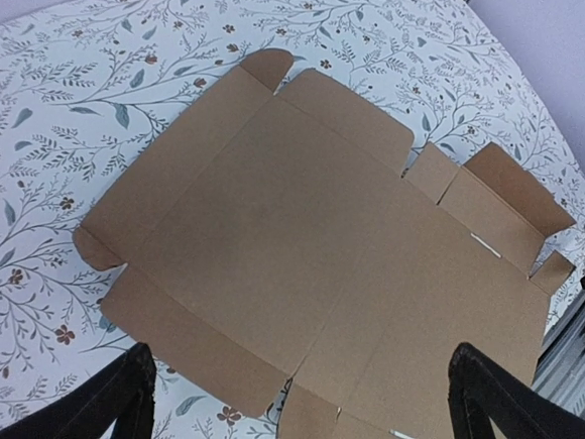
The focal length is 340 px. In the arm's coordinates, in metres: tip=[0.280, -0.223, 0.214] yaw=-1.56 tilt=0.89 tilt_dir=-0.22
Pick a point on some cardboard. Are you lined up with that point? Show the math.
Cardboard: pixel (267, 226)
Going straight down, the gripper lands at: (235, 347)
Gap right in the image ~ 0.025 m
Gap up in the image ~ 0.118 m
Image right, in the arm's axes = (cos(yaw), sin(yaw)) = (cos(-1.56), sin(-1.56)) = (0.011, -1.000)
Image up, in the arm's axes = (-sin(yaw), cos(yaw)) = (1.000, 0.011)
Move = gap right * image right + gap up * image up = 0.025 * (0.011, -1.000) + 0.118 * (1.000, 0.011) = (0.118, -0.024) m
Goal = tip + move = (0.280, -0.223) + (0.118, -0.024) = (0.398, -0.247) m
Length of the move = sqrt(0.118**2 + (-0.024)**2) = 0.120 m
Lined up (within 0.02 m)? 0.120 >= 0.02, so no
